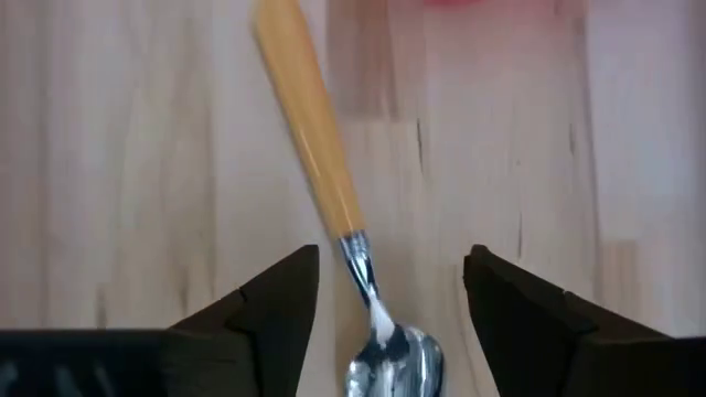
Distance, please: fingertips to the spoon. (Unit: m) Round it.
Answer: 0.05 m
